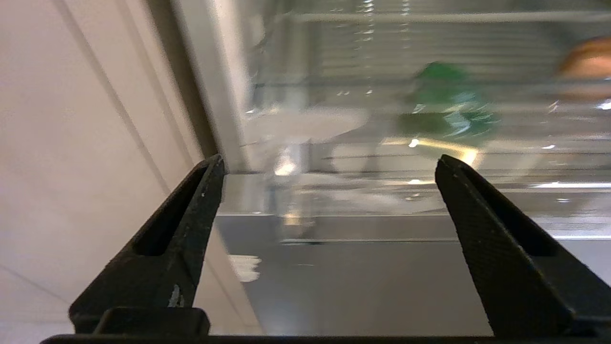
drawer (x, y): (334, 129)
camera range to the point at (382, 145): 36.0 cm
